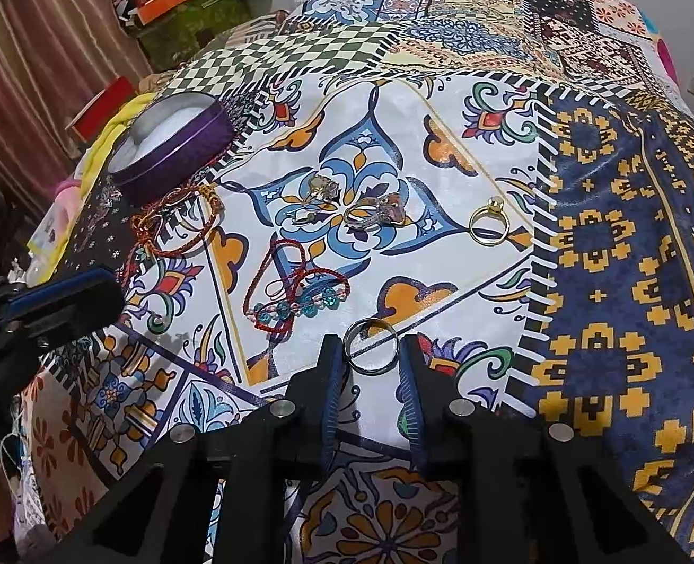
How far are point <253, 147> and point <183, 382> from each other?
A. 6.1 inches
B. 22.2 inches
C. 42.3 inches
D. 11.7 inches

A.

Is point <544, 68> or point <183, 382> the nearer one?
A. point <183, 382>
B. point <544, 68>

A.

Estimate the distance between the camera and point <146, 161>.
A. 10.0 inches
B. 7.0 inches
C. 14.2 inches
D. 20.2 inches

B.

Need depth of point <385, 505> from the camera.
A. 3.6 inches
B. 2.3 inches
C. 5.5 inches
D. 8.5 inches

A.

How far away from the viewer does point <253, 147> sit?
A. 5.1 inches
B. 8.0 inches

B.

Now find how far point <146, 161> is from point <456, 436>.
A. 8.9 inches
B. 19.2 inches

A.

Give me the depth of point <456, 436>.
A. 2.8 inches
B. 1.3 inches
C. 5.9 inches
D. 0.6 inches

A.

